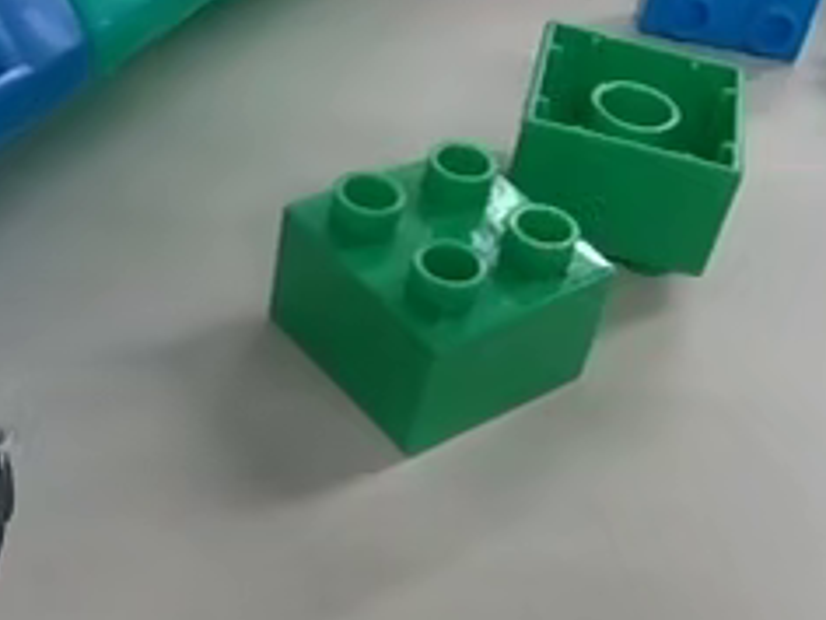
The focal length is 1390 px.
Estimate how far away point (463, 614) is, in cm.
16.2
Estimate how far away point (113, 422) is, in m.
0.175
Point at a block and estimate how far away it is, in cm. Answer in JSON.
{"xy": [446, 295], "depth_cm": 16.9}
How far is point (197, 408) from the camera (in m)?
0.180
